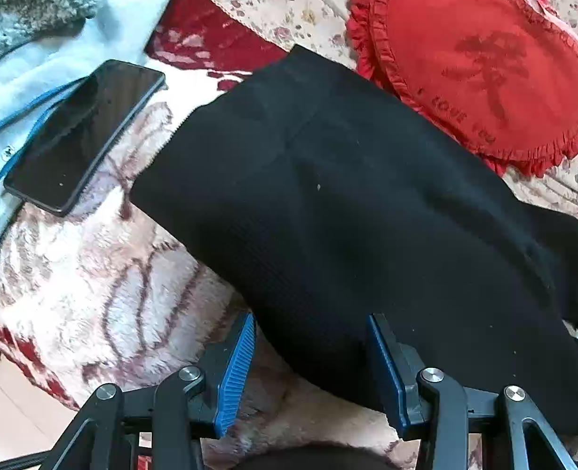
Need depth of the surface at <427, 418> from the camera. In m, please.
0.059 meters.
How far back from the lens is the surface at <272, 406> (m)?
0.133 meters.
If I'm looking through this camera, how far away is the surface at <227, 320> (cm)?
14.4 centimeters.
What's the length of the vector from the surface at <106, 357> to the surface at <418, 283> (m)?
0.187 meters.
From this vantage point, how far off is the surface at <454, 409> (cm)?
5.6 centimeters.
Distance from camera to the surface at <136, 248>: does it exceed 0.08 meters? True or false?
True.
